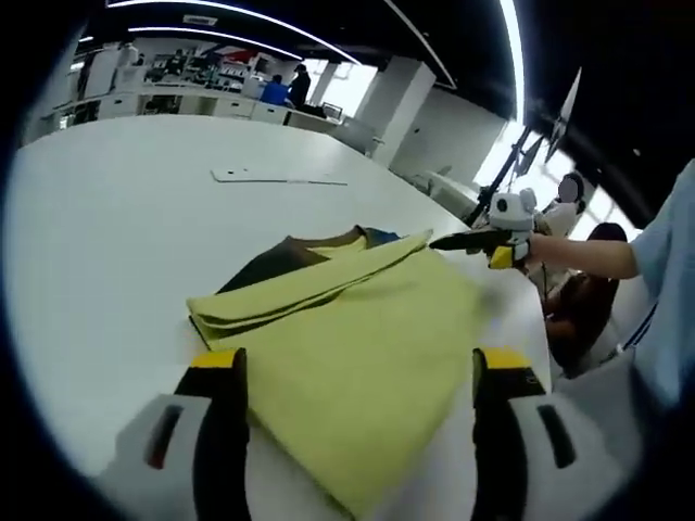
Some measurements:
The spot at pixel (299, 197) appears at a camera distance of 0.4 meters.
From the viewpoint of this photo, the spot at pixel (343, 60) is 4.3 meters away.
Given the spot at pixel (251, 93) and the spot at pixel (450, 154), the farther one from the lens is the spot at pixel (450, 154).
